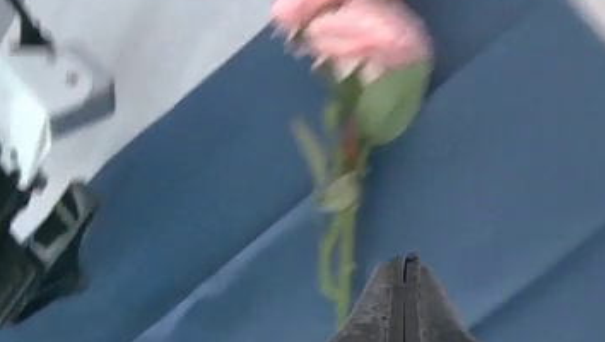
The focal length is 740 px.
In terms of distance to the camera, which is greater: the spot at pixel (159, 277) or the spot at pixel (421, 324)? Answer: spot at pixel (159, 277)
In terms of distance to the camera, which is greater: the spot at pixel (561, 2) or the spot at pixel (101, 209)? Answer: spot at pixel (101, 209)
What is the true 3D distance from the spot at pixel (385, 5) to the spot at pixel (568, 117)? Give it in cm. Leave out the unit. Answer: 13.6
